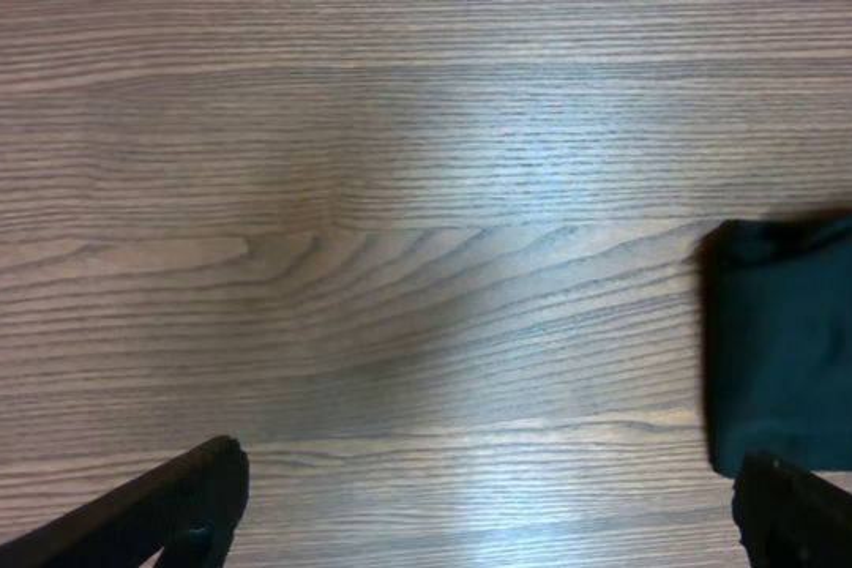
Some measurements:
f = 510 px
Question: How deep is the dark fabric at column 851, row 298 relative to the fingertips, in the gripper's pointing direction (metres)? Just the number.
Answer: 0.212

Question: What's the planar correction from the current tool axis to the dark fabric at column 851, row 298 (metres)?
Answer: 0.224 to the right and 0.076 down

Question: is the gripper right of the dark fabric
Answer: no

